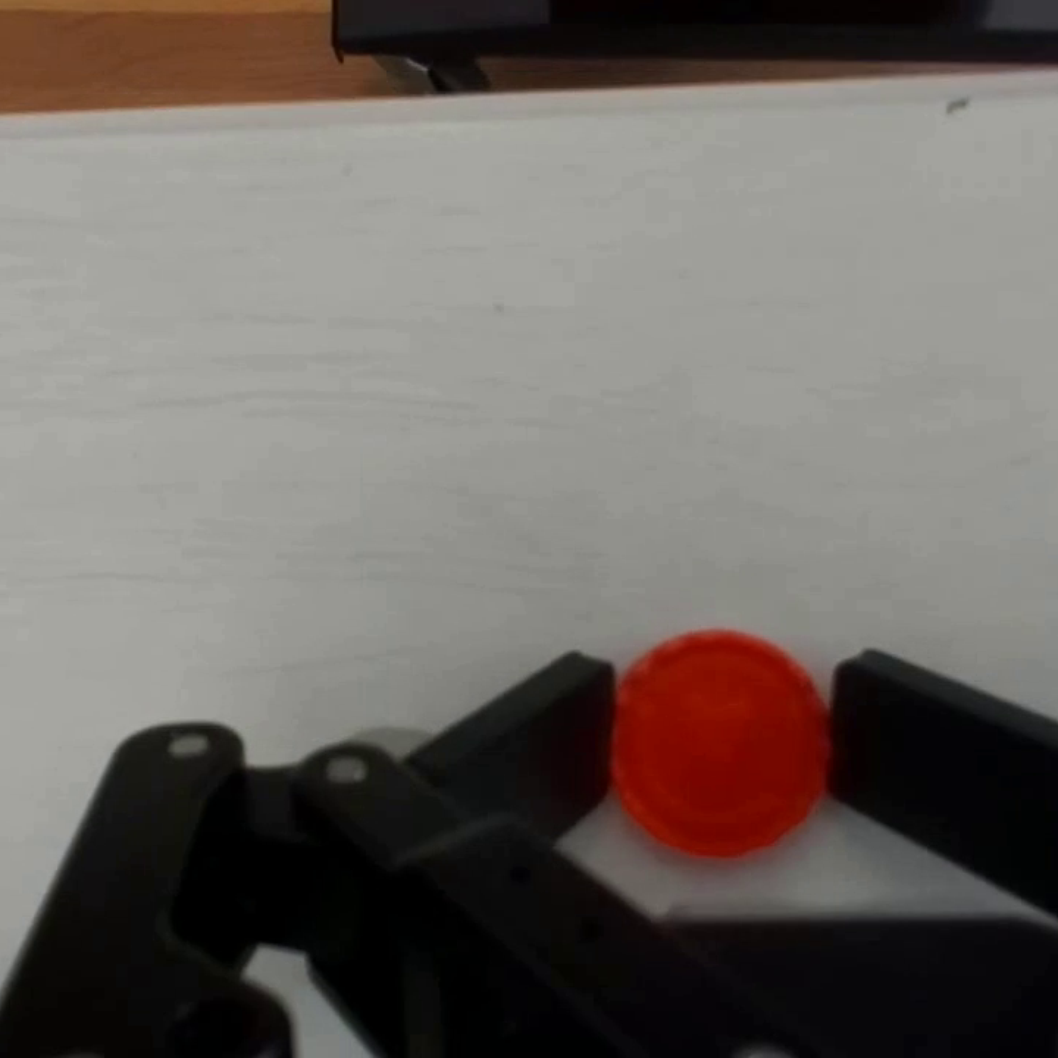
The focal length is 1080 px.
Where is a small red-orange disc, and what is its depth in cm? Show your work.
Location: (719, 744)
Edge pixels: (720, 629), (720, 860)
Size in the image = 860 - 629 = 231 px
Real size ≈ 3.2 cm
Depth = focal length · real size / size in the image = 1080 · 3.2 / 231 = 15.0 cm
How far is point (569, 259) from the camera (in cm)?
15.8
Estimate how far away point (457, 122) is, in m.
0.16
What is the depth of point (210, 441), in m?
0.16
